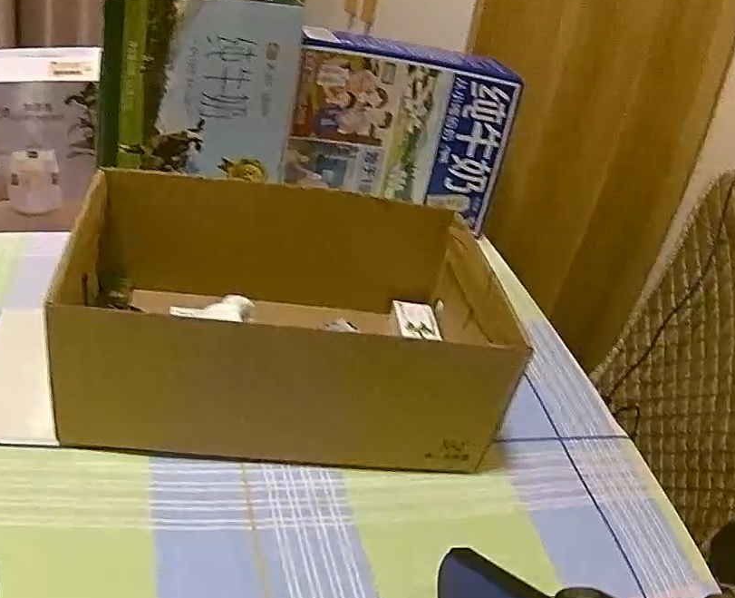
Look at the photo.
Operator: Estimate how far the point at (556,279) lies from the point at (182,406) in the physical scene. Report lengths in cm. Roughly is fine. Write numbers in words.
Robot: Eighty-four centimetres.
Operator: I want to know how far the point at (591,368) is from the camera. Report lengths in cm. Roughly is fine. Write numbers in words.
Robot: One hundred twenty-nine centimetres.
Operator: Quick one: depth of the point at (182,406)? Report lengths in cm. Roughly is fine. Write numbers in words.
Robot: Forty-five centimetres.
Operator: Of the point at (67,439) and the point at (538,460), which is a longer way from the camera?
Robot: The point at (538,460).
